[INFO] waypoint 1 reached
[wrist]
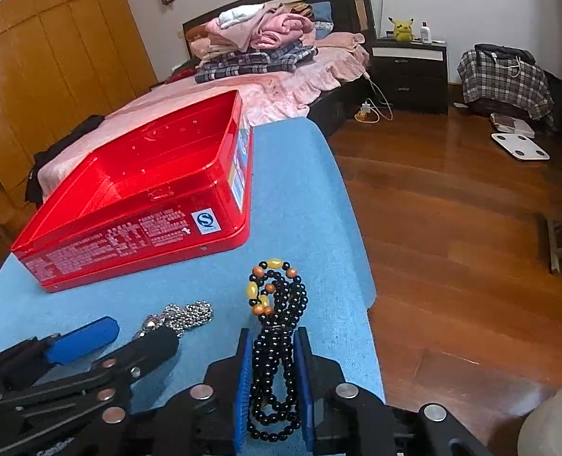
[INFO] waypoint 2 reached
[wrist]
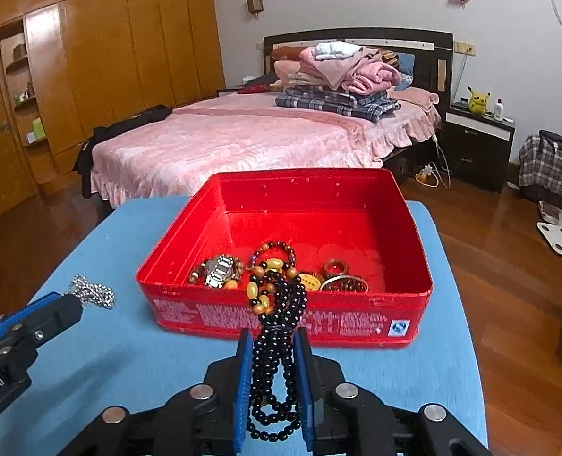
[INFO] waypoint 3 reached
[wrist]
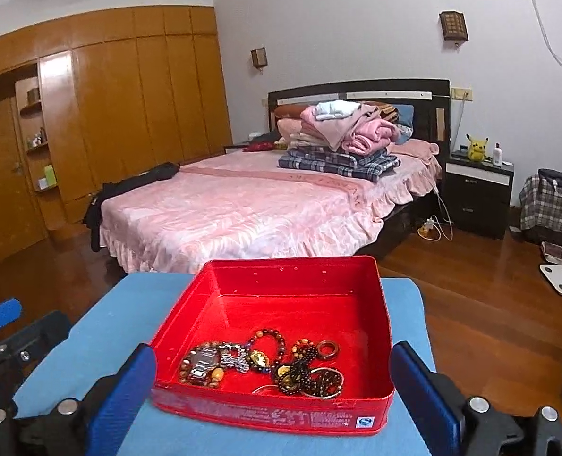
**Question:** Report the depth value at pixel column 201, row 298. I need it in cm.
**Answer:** Approximately 39.0 cm

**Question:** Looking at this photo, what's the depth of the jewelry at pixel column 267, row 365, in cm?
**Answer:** Approximately 30.3 cm

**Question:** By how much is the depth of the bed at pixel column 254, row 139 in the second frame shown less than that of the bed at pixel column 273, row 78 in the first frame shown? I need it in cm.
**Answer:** 14.9 cm

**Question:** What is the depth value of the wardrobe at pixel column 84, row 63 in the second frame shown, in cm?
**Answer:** Approximately 208.2 cm

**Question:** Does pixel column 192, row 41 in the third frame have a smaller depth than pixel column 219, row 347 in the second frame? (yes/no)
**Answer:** No

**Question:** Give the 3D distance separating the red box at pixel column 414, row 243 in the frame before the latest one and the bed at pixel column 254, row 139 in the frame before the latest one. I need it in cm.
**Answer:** Approximately 80.4 cm

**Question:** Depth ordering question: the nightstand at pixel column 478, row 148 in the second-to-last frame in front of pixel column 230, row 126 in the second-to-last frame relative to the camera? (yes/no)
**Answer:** No

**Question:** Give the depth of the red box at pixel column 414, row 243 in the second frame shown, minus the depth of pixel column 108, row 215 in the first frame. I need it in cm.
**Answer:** 5.9 cm

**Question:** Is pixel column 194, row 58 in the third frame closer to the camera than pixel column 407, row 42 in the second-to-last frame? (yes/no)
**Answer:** No

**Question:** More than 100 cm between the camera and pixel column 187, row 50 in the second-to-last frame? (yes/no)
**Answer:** Yes

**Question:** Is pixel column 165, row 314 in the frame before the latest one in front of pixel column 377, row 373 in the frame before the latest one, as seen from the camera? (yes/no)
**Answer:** No

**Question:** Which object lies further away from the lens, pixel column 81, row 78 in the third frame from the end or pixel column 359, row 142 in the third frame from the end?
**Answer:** Pixel column 81, row 78 in the third frame from the end

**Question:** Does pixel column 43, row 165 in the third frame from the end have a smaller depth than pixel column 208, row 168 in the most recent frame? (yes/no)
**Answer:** Yes

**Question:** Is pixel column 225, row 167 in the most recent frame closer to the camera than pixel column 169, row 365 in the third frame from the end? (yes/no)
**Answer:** No

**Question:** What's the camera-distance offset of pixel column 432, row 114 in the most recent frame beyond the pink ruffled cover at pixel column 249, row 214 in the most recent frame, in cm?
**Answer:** Approximately 91.1 cm

